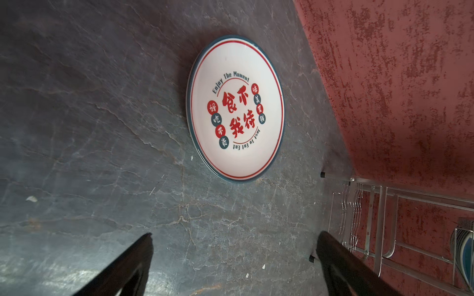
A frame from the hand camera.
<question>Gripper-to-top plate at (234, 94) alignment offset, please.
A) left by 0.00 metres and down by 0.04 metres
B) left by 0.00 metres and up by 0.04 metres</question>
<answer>B</answer>
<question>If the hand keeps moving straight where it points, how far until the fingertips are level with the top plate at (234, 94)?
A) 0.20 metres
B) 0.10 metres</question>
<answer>A</answer>
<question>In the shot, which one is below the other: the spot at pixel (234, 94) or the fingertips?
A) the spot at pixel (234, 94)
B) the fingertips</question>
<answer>B</answer>
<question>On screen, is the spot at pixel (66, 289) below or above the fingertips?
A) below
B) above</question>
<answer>A</answer>
